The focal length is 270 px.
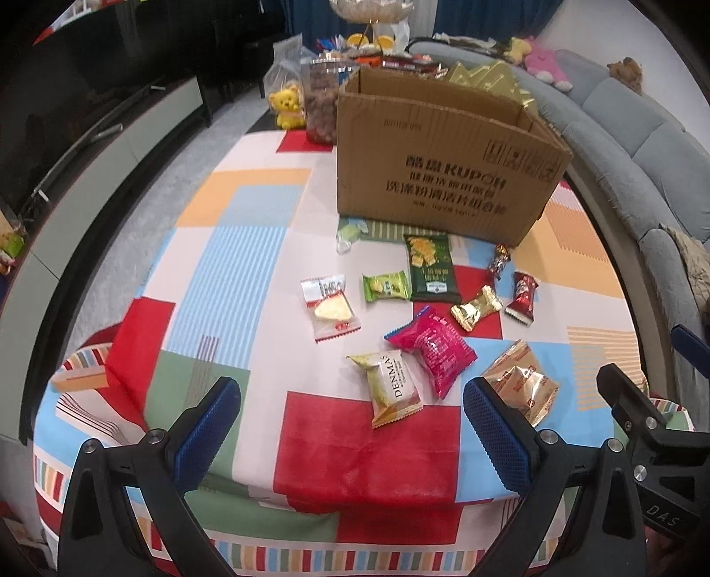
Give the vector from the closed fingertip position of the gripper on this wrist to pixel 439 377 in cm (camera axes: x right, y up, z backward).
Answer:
(7.0, -2.6, -7.5)

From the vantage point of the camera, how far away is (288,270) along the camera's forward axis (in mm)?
280

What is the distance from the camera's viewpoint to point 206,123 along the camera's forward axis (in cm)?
130.0

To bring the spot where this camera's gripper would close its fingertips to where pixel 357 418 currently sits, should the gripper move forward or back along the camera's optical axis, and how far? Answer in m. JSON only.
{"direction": "forward", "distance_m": 0.080}

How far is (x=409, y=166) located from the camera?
9.13 inches

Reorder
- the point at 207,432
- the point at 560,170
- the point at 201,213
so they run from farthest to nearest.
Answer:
the point at 201,213, the point at 560,170, the point at 207,432

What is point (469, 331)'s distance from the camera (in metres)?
0.249

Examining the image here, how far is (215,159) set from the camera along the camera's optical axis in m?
1.107

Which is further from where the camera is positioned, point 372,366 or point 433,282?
point 433,282

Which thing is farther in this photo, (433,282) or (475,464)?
(433,282)

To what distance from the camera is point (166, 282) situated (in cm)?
27.2

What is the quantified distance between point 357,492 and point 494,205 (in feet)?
0.992

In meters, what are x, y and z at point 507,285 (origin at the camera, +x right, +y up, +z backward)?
(0.179, 0.019, -0.277)

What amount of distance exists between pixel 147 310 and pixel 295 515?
27.0 cm

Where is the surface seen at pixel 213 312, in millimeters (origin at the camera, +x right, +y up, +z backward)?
(-143, -11, -255)

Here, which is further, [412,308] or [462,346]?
[412,308]

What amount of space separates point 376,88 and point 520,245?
0.280m

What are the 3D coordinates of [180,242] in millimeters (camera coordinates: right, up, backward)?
(-225, 78, -302)

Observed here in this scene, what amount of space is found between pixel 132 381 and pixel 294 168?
0.360 metres

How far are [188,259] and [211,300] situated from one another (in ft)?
0.247

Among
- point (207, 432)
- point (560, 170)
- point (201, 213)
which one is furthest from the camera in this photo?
point (201, 213)

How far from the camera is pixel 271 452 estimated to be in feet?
0.638

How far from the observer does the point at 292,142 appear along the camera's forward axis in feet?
1.350

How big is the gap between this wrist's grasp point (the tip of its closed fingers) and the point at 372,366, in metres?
0.075

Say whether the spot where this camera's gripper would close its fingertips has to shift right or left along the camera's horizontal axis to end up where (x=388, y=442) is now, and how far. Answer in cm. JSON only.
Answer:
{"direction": "right", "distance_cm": 3.0}

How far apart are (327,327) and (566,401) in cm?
26.7

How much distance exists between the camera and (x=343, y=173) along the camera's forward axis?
0.834 ft
